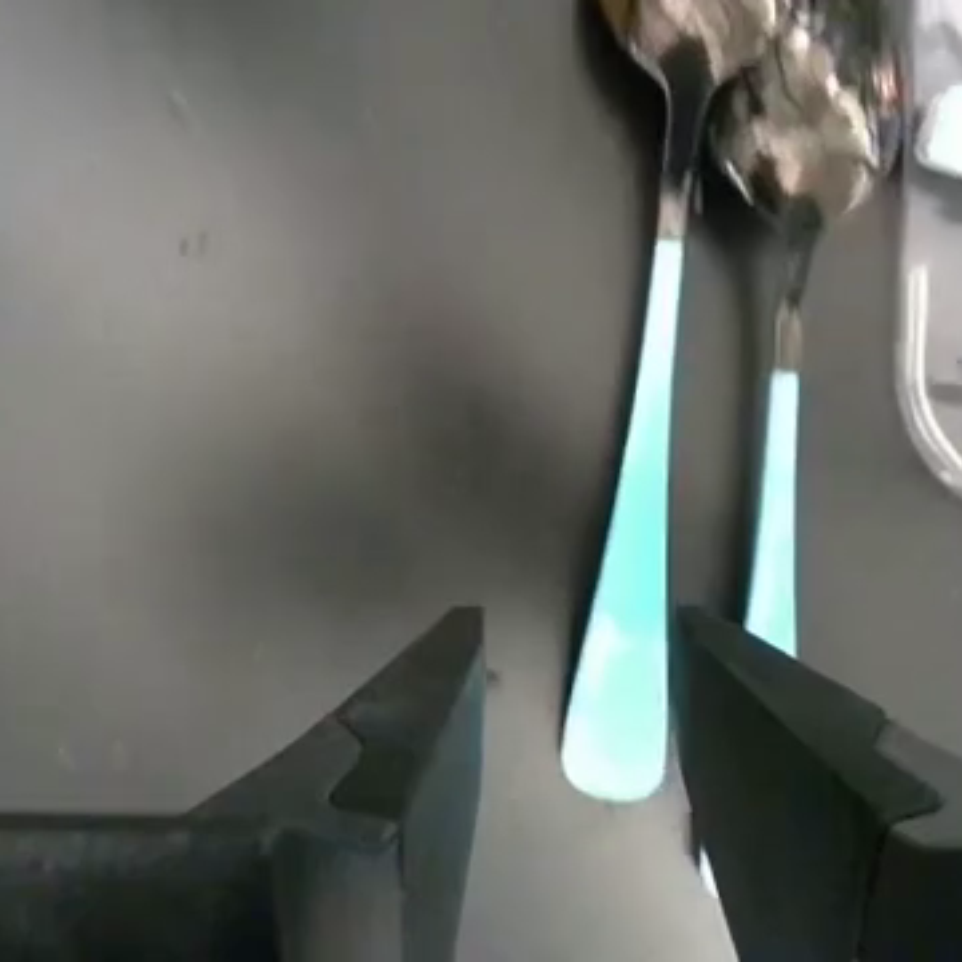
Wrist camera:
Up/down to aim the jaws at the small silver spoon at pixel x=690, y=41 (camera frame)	up
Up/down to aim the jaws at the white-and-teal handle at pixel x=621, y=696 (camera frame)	down
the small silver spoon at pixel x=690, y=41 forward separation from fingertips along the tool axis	5.3 cm
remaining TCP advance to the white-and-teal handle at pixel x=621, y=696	2.9 cm
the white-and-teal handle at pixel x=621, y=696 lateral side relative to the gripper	right
